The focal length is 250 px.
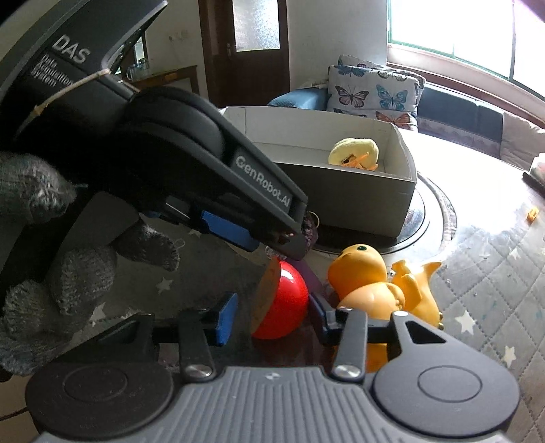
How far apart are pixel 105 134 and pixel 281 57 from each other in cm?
223.9

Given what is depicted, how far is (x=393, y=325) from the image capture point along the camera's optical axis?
0.257 feet

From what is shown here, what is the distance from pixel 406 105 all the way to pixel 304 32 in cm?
98.1

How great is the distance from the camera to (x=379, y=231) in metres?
0.246

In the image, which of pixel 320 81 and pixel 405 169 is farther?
pixel 320 81

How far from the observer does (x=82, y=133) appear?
0.060 metres

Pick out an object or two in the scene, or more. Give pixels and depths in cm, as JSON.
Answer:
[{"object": "red half-ball toy", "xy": [284, 305], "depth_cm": 13.7}]

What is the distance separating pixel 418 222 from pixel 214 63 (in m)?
2.448

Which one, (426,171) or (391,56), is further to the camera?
(391,56)

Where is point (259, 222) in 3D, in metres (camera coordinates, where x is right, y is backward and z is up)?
(-0.006, -0.111, 0.006)

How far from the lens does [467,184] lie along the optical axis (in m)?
0.323

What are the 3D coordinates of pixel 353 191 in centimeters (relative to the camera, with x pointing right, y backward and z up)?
(7.4, -22.3, 4.1)

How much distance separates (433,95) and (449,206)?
162.4cm

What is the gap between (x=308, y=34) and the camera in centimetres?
147.8

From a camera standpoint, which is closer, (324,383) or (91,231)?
(324,383)

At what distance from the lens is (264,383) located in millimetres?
52

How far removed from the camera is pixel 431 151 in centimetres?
41.8

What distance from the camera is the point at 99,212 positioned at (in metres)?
0.086
